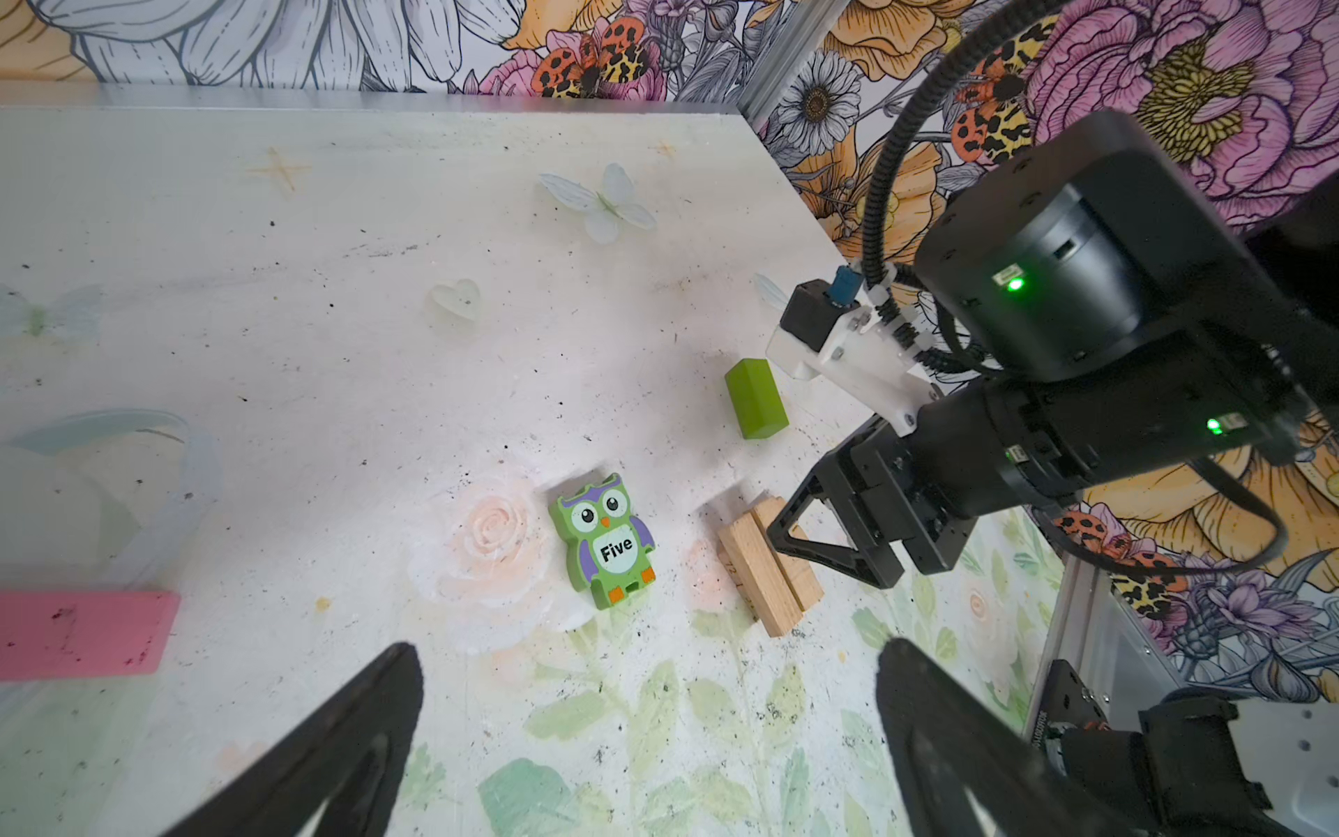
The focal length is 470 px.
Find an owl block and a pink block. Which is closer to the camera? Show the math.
Owl block: pixel (607, 536), depth: about 29.6 cm
Pink block: pixel (109, 643), depth: about 18.5 cm
Compare the depths: 18.5 < 29.6
Closer to the camera: pink block
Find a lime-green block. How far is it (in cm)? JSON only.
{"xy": [750, 381], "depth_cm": 40.5}
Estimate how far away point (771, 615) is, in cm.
32.4
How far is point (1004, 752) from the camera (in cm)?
6.6
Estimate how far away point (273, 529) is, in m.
0.235
